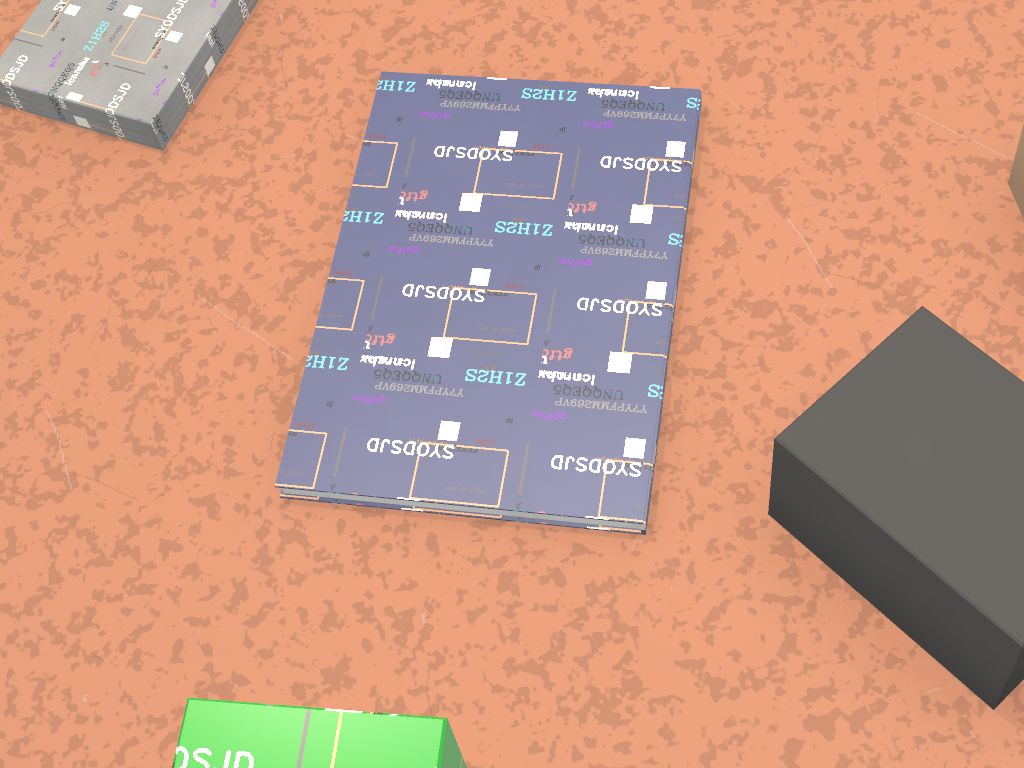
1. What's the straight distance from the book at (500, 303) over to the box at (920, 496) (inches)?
8.4 in
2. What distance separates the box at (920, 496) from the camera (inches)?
23.4 in
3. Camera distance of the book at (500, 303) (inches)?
28.4 in
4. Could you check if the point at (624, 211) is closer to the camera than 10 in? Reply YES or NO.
NO
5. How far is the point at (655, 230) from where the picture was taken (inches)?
28.9 in
